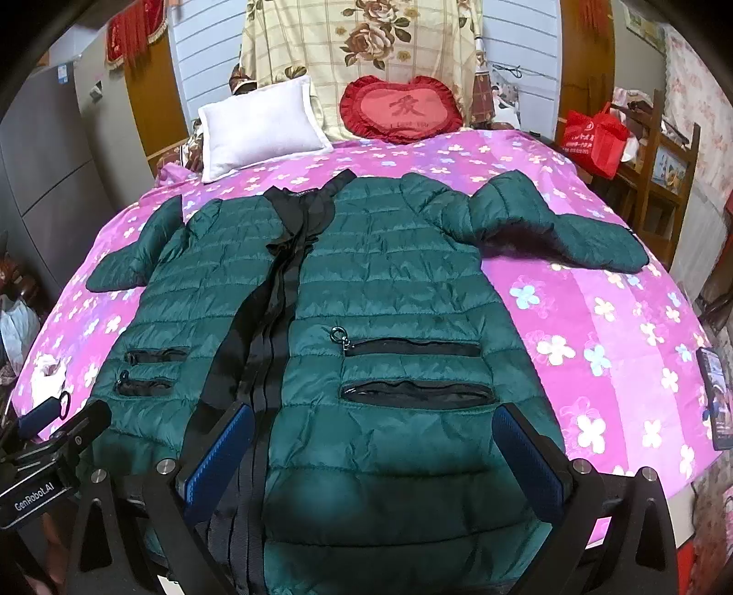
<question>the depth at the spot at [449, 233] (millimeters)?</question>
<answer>323 millimeters from the camera.</answer>
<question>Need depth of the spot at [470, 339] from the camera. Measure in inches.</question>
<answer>Depth: 9.0 inches.</answer>
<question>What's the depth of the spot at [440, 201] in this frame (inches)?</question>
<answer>Roughly 14.8 inches from the viewpoint.</answer>
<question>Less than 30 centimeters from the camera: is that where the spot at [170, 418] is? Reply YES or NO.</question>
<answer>YES.</answer>
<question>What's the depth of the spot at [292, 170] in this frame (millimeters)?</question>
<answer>Somewhere near 633 millimeters.</answer>
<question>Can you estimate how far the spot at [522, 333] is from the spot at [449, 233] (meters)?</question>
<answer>approx 0.150 meters</answer>
